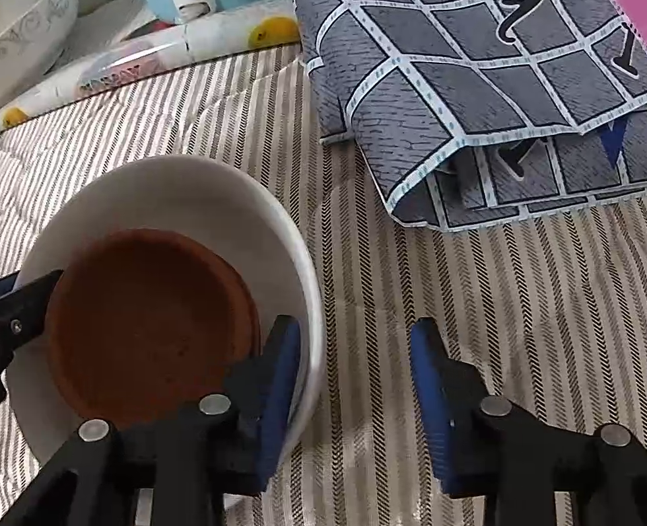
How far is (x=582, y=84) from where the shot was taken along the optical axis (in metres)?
0.151

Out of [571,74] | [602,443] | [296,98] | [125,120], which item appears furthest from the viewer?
[125,120]

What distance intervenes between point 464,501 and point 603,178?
0.157 metres

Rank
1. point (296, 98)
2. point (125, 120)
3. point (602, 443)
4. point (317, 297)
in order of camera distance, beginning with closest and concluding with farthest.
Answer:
point (602, 443) → point (317, 297) → point (296, 98) → point (125, 120)

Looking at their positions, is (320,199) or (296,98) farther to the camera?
(296,98)

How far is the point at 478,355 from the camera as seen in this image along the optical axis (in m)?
0.149

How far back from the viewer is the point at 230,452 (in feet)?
0.239

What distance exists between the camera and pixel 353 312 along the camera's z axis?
0.534 ft

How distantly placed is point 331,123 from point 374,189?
3.8 centimetres

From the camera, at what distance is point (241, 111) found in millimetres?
219

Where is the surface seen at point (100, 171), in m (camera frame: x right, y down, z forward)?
(-0.141, -0.054, 0.224)

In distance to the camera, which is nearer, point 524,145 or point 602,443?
point 602,443

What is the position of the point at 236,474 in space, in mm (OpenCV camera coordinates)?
(-17, 40, 69)

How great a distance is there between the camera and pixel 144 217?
14.6 cm

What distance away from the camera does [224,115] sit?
0.221 meters

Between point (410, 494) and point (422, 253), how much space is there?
98mm

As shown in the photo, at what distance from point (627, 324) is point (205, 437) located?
0.165m

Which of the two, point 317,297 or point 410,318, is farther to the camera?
point 410,318

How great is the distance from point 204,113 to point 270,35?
6.5cm

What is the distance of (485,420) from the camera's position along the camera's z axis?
7.3cm

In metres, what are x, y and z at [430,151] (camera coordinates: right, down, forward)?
(0.034, -0.035, 0.121)

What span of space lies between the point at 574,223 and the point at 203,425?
0.169 metres

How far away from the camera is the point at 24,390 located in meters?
0.116
